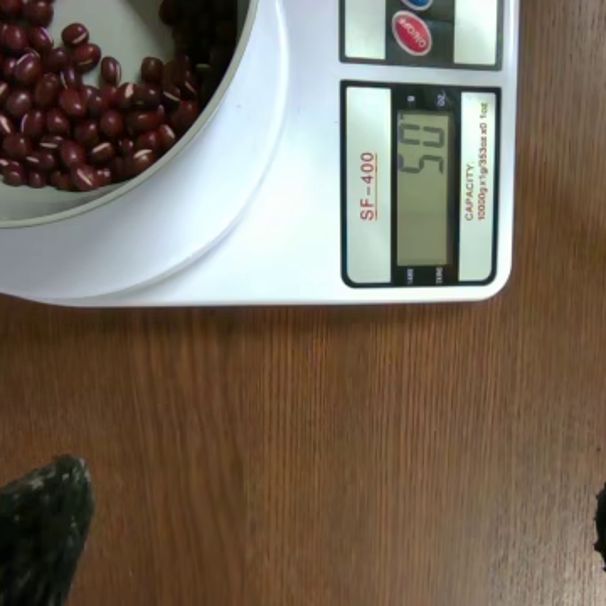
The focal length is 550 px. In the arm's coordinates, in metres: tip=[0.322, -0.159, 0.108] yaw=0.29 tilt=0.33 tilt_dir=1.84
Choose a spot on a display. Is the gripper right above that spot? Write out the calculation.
Display: pixel (423, 160)
Going straight down, the gripper lands at: (349, 354)
Error right in the image ≈ 0.025 m
Error up in the image ≈ 0.072 m
Image right, in the arm's axes = (cos(yaw), sin(yaw)) = (cos(0.29), sin(0.29)) = (0.958, 0.286)
Image up, in the arm's axes = (-sin(yaw), cos(yaw)) = (-0.286, 0.958)
Move = error right × image right + error up × image up = 0.025 × (0.958, 0.286) + 0.072 × (-0.286, 0.958) = (0.003, 0.076) m
Goal = tip + move = (0.322, -0.159) + (0.003, 0.076) = (0.325, -0.083) m
Distance to move = √(0.003² + 0.076²) = 0.076 m
Lined up (within 0.02 m)? 0.076 ≥ 0.02, so no
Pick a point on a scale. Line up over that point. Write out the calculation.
Scale: pixel (329, 201)
Going straight down, the gripper lands at: (349, 354)
Error right in the image ≈ -0.008 m
Error up in the image ≈ 0.058 m
Image right, in the arm's axes = (cos(yaw), sin(yaw)) = (cos(0.29), sin(0.29)) = (0.958, 0.286)
Image up, in the arm's axes = (-sin(yaw), cos(yaw)) = (-0.286, 0.958)
Move = error right × image right + error up × image up = -0.008 × (0.958, 0.286) + 0.058 × (-0.286, 0.958) = (-0.024, 0.053) m
Goal = tip + move = (0.322, -0.159) + (-0.024, 0.053) = (0.298, -0.106) m
Distance to move = √((-0.024)² + 0.053²) = 0.058 m
Lined up to begin with (within 0.02 m)? 0.058 ≥ 0.02, so no
